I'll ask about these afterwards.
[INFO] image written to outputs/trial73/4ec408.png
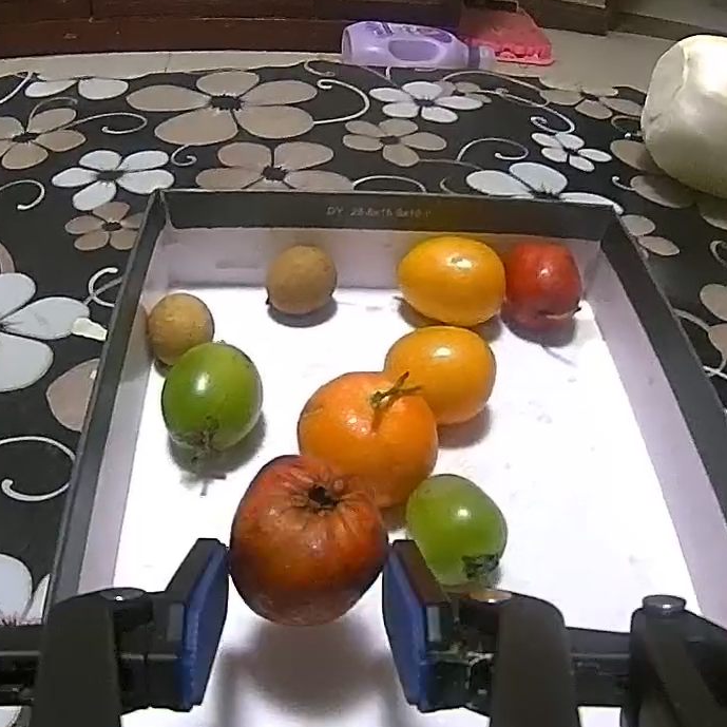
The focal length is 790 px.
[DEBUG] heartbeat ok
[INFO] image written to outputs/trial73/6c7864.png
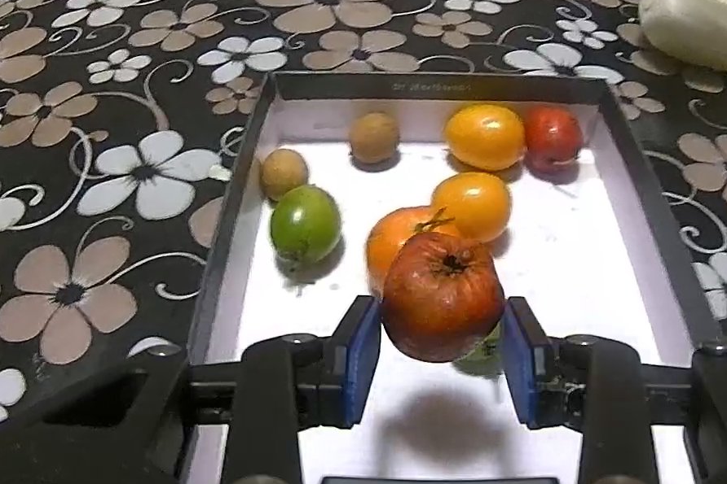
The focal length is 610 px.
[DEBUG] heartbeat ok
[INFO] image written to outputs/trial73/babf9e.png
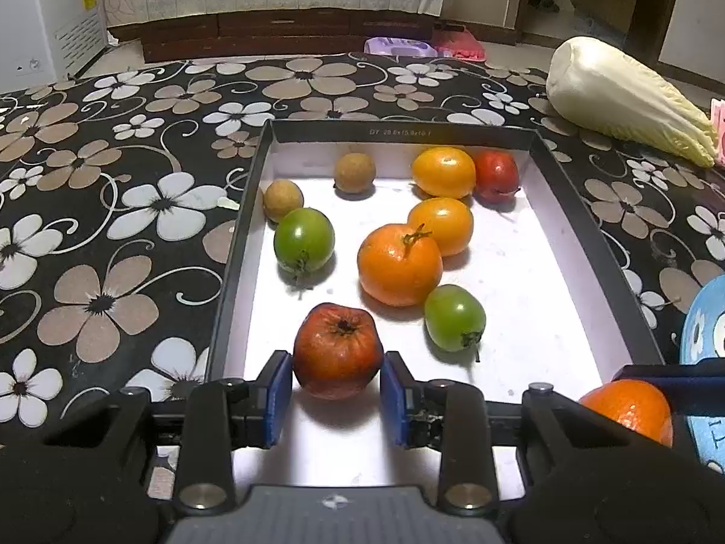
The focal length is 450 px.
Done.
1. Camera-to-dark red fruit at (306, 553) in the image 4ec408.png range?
approximately 5.8 inches
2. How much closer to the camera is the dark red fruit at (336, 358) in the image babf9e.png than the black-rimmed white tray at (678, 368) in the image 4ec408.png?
3.3 inches
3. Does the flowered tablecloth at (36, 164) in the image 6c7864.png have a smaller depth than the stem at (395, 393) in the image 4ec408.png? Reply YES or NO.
NO
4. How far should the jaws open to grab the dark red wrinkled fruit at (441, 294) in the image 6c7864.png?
approximately 1.2 inches
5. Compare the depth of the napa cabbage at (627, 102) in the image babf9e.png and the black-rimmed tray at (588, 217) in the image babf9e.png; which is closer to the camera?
the black-rimmed tray
